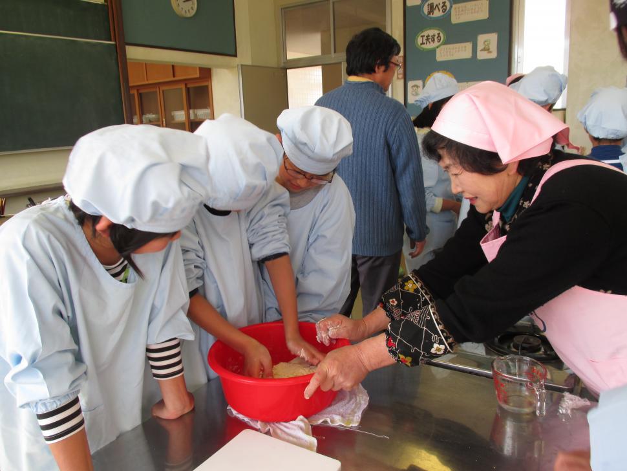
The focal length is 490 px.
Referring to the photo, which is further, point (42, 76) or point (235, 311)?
point (42, 76)

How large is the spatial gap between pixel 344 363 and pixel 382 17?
4.04 meters

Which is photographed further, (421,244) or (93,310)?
(421,244)

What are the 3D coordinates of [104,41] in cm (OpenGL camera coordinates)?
(-143, 133, -334)

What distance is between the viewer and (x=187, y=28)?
4051mm

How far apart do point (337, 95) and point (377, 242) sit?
652 mm

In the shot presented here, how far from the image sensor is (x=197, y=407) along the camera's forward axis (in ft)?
3.38

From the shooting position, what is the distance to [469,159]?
90 centimetres

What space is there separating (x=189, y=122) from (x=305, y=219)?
4.02 m

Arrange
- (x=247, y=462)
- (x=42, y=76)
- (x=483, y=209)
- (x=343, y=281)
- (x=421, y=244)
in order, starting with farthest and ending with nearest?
1. (x=42, y=76)
2. (x=421, y=244)
3. (x=343, y=281)
4. (x=483, y=209)
5. (x=247, y=462)

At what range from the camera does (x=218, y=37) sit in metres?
4.36

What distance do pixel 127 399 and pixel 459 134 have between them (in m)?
0.82

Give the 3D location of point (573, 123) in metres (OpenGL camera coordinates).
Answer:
(1.91, 0.82, -3.59)

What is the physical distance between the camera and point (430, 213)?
8.28ft

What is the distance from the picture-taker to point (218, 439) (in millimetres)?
916

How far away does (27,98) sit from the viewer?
2928mm

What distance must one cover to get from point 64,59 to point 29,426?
287 centimetres

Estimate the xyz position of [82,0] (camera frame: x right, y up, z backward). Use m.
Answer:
(-1.49, 1.52, -3.15)

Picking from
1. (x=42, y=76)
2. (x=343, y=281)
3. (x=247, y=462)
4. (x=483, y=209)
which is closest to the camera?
(x=247, y=462)

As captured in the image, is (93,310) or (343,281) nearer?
(93,310)

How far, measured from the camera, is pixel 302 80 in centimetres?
502

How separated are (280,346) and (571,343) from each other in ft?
2.08

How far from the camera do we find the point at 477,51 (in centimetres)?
382
